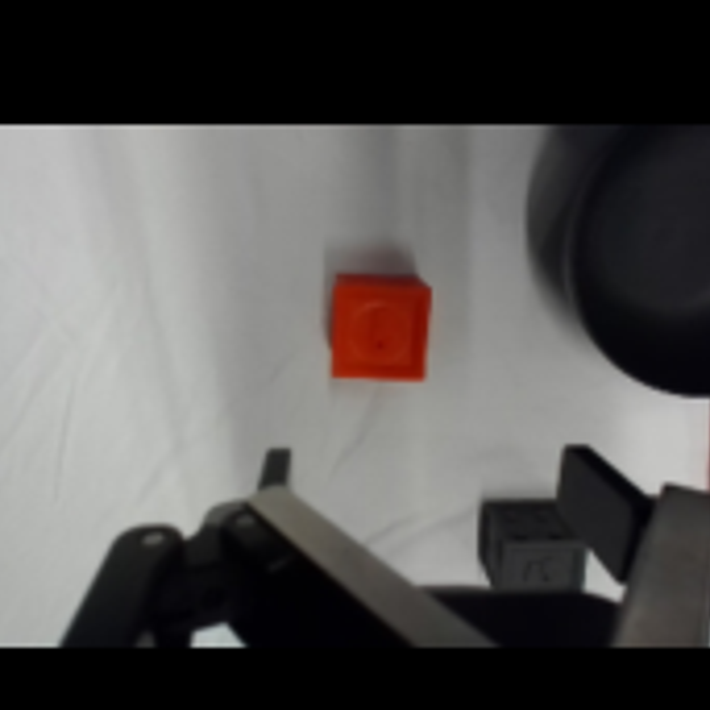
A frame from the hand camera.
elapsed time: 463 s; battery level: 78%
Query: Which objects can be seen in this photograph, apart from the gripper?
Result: An orange-red cube, a dark grey cube and a black round bowl
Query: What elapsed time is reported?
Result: The reported elapsed time is 463 s.
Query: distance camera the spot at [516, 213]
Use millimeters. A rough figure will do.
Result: 330 millimetres
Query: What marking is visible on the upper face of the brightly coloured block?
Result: A circular outline is visible on its upper face.
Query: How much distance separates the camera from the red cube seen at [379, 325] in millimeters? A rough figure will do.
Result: 295 millimetres
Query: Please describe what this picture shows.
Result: The picture shows a view past a robotic gripper of two cubes and a dark round vessel resting on a pale, creased cloth.
